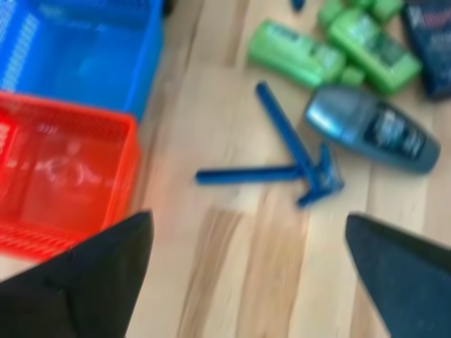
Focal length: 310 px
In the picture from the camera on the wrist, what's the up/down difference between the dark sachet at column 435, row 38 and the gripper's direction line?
Up: 0.075m

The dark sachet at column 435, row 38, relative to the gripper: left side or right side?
Right

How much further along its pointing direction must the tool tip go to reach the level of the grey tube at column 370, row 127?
Approximately 0.128m

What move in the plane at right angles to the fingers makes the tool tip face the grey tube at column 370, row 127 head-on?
Right: 0.100m, then up: 0.009m

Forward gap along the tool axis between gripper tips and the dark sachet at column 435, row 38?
Approximately 0.185m

